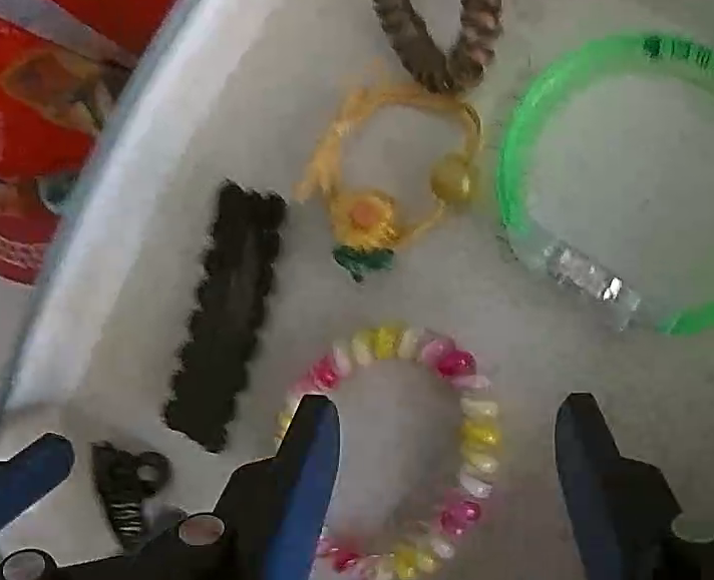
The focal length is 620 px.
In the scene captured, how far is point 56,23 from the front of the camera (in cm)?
43.9

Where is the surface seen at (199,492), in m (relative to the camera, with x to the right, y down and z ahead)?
(-0.053, 0.065, 0.189)

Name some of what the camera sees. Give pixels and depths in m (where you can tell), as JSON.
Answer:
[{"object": "green bangle", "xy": [652, 186]}, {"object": "brown spiral hair tie", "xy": [436, 11]}, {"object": "black scalloped clip", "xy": [228, 317], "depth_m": 0.181}, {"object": "yellow cord bracelet", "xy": [391, 176]}]

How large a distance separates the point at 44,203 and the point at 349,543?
485 mm

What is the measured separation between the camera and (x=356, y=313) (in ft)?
0.550

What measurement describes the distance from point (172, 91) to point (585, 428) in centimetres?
16.2

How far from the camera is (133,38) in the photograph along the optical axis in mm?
379

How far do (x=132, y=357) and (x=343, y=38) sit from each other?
0.425 feet

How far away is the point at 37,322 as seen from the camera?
0.642 ft

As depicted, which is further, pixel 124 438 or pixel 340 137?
pixel 124 438

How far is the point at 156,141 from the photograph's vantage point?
0.196 meters

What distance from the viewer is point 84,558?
0.219 meters

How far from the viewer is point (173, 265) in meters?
0.204

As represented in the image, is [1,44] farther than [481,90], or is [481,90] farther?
[1,44]

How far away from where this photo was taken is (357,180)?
0.171 meters

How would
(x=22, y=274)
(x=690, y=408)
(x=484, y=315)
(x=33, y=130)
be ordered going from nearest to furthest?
1. (x=690, y=408)
2. (x=484, y=315)
3. (x=33, y=130)
4. (x=22, y=274)

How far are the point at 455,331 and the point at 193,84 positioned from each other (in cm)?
11.9

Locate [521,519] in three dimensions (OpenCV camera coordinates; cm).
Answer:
(4.0, 5.8, 14.3)
